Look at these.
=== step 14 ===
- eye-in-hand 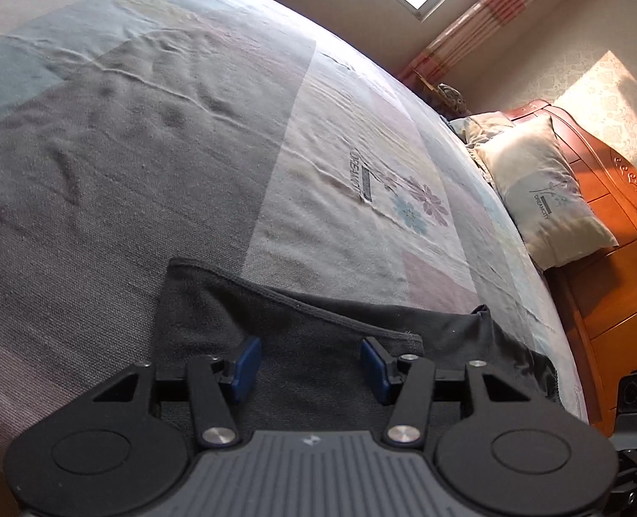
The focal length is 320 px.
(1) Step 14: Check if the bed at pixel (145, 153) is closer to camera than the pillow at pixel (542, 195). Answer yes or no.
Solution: yes
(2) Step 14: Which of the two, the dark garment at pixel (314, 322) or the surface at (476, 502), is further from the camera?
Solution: the dark garment at pixel (314, 322)
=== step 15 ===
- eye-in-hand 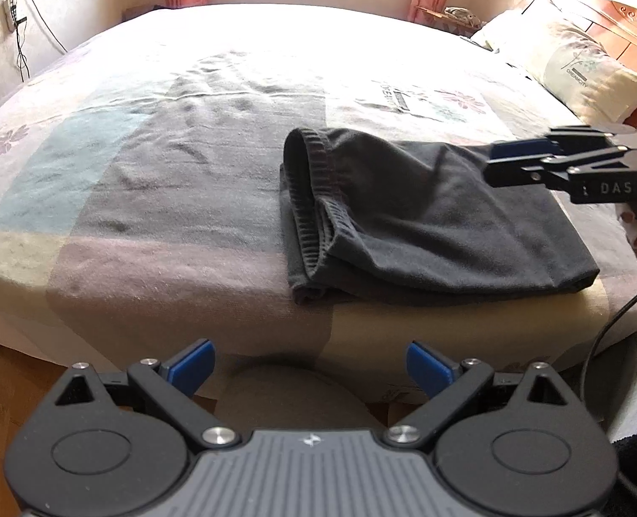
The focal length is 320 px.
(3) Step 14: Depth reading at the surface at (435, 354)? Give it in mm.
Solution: about 263mm
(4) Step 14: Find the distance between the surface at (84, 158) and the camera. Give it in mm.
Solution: about 167mm
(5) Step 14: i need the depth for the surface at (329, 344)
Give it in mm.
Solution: about 199mm
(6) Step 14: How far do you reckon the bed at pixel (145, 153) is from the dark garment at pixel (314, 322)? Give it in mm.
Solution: about 177mm
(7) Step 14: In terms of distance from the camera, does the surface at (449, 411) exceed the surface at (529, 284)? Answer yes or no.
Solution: no
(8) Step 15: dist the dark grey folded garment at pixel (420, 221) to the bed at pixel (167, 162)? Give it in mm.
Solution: about 250mm
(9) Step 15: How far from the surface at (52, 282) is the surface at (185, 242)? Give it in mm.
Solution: about 129mm
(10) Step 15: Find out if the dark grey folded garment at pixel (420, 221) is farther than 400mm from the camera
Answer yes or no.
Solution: no
